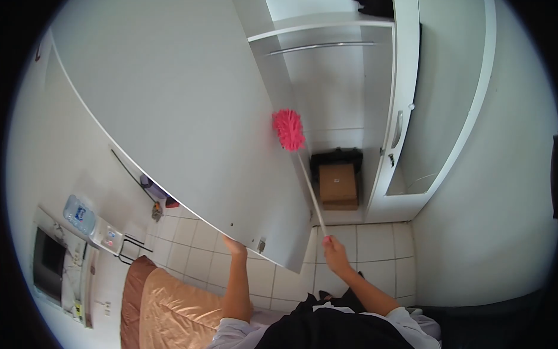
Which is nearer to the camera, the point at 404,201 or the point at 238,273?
the point at 238,273

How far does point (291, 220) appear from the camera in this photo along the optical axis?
2.893 ft

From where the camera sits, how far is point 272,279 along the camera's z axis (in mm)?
1235

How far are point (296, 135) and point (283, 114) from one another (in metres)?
0.081

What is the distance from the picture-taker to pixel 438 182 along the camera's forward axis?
66.2 centimetres

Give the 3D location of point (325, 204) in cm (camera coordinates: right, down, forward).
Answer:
(33.5, 21.4, 126.6)

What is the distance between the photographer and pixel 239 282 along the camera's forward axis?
1.294 feet

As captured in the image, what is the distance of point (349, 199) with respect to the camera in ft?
3.876

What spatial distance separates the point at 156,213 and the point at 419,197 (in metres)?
2.789

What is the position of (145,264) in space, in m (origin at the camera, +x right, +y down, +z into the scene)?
(-1.023, 0.677, 0.985)

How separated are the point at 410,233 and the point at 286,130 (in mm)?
1299

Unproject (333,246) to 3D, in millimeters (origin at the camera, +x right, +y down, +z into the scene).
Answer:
(133, 176, 410)

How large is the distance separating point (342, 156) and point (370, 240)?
0.673 metres

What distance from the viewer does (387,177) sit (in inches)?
28.69

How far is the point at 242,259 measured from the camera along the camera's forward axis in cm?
43.7

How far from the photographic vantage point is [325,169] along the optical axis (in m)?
1.282

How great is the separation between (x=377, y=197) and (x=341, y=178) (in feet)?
1.218

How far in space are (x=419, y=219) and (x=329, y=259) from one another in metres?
1.038

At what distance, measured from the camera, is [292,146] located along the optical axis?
51.5 cm
